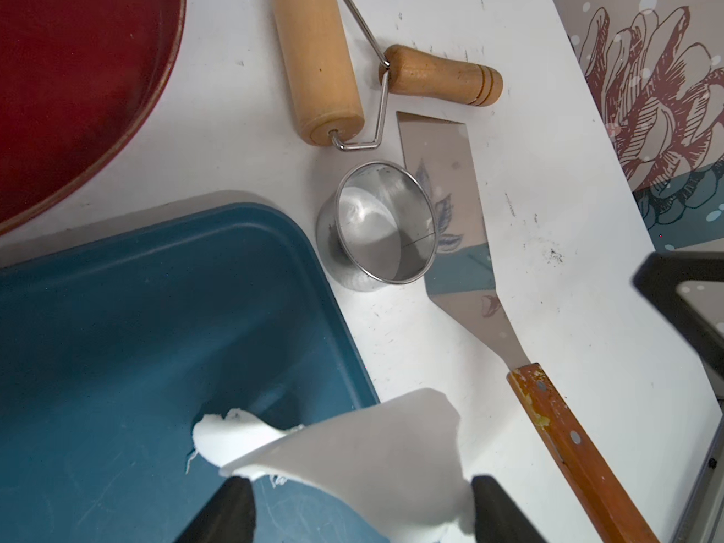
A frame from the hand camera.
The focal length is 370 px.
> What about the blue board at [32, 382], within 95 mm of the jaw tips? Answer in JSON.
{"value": false}
